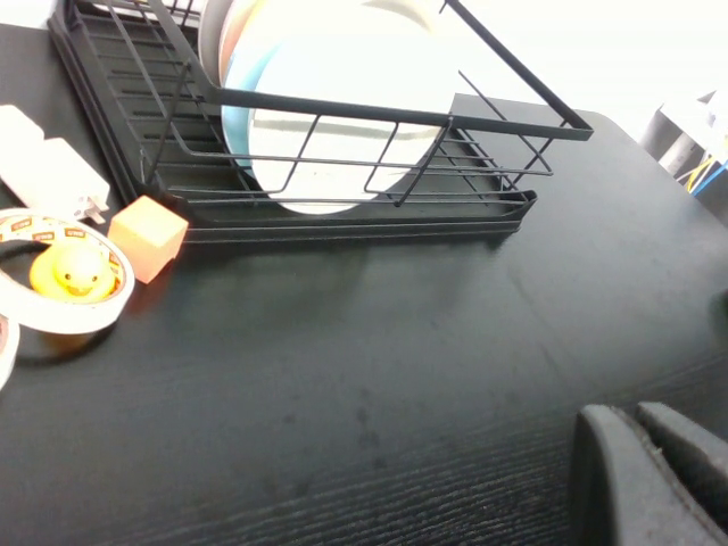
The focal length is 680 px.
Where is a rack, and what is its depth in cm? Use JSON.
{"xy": [138, 97], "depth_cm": 60.9}
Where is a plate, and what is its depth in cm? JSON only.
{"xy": [382, 56], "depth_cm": 57.7}
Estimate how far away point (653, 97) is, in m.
1.303
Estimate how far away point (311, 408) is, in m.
0.459
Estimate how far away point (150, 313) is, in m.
0.463
